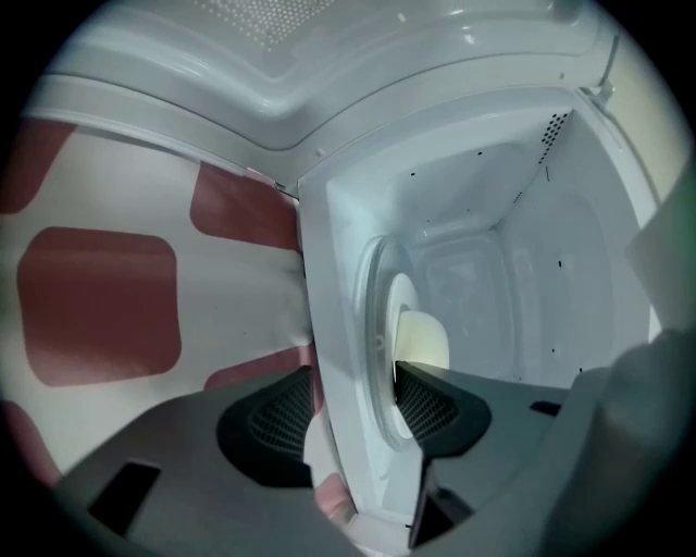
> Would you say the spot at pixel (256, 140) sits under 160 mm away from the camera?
yes
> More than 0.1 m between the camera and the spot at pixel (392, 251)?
yes
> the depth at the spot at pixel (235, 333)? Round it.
~8 cm
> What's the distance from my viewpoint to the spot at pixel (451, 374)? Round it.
~7 cm
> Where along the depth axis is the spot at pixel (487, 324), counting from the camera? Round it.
~25 cm
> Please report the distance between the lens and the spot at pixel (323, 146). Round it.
~8 cm
